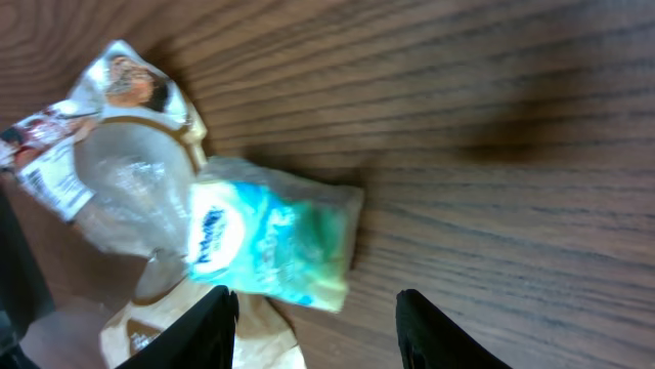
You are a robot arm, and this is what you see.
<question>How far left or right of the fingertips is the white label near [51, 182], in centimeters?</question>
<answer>15.9 centimeters left, more or less.</answer>
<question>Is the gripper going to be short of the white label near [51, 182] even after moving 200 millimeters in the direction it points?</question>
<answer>No.</answer>
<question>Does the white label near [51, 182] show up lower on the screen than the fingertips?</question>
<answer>No.</answer>
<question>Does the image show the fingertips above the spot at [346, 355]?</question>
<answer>Yes.</answer>
